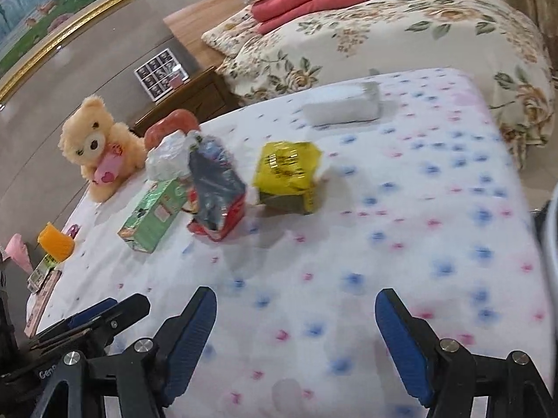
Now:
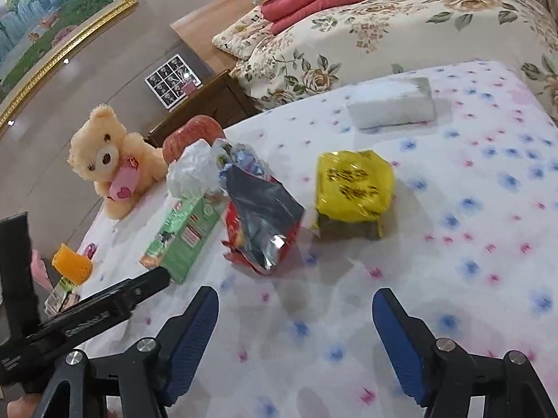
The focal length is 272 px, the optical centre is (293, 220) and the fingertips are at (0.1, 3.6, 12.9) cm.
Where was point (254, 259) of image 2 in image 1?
[208, 227]
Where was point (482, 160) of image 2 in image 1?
[410, 152]
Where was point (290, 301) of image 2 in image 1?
[233, 261]
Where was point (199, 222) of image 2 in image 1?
[171, 201]
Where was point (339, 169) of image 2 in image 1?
[277, 155]
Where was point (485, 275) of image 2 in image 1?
[391, 243]
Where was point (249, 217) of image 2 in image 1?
[209, 195]
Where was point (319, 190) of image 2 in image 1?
[257, 171]
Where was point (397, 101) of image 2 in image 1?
[343, 102]
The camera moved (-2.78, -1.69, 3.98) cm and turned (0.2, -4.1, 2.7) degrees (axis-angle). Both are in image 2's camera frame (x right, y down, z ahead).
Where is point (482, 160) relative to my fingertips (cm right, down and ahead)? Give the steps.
In image 1: (410, 152)
Lens distortion: too large to triangulate
Depth by eye ≈ 15.5 cm
Right of the camera ≈ 13.4 cm
Down from the camera ≈ -4.3 cm
From the fingertips = (right, down, depth) − fingertips = (13.4, -4.3, 15.5) − (0.1, 3.6, 12.9) = (13.3, -7.9, 2.6) cm
Is that point where the fingertips would close? no
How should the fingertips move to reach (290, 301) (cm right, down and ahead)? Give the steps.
In image 1: (233, 261)
Lens distortion: small
Without the rotation = (233, 261) rotated by (-0.2, 4.1, -2.7) degrees = (255, 264)
Disparity in y = 264 − 301 = -37 px
Pixels from centre = 264 − 220 = 44 px
Depth = (focal length × move down − pixels from centre × move ahead) / disparity = (272 × (-1.69) − 44 × 3.98) / (-37) = (-459.68 − 175.12) / (-37) = -634.8 / (-37) = 17.2 cm
Right of the camera ≈ -0.2 cm
Down from the camera ≈ 5.3 cm
From the fingertips = (right, down, depth) − fingertips = (-0.2, 5.3, 17.2) − (0.1, 3.6, 12.9) = (-0.3, 1.7, 4.3) cm
Is that point where the fingertips would close? no
